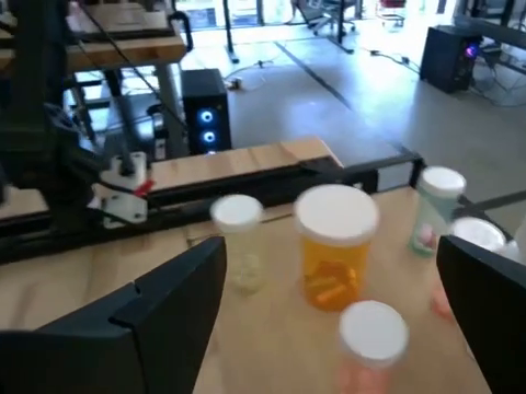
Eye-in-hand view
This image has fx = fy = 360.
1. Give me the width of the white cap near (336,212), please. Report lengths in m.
0.043 metres.
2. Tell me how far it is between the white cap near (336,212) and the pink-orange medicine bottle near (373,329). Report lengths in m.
0.067 metres.
